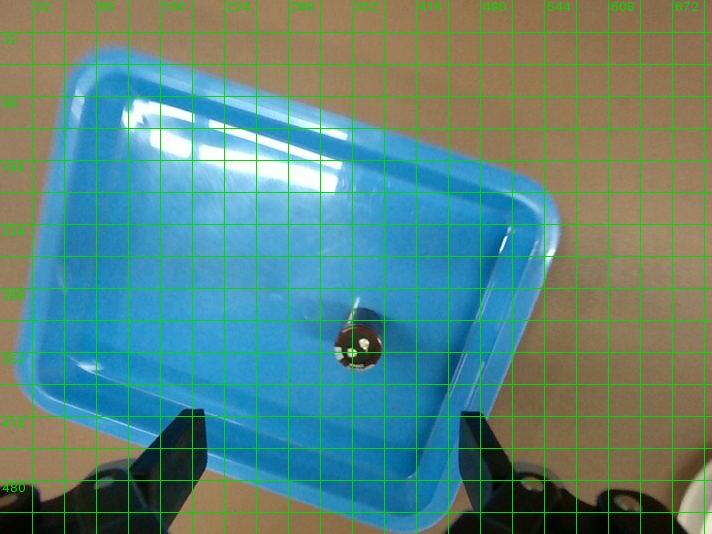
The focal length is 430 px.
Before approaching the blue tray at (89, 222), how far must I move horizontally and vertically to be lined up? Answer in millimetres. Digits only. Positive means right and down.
[-185, -84]
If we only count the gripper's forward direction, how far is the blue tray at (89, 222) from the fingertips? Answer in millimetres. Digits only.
152
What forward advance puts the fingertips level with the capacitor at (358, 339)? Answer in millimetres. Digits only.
103
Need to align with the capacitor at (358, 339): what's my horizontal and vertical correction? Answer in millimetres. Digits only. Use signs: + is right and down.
[10, -11]
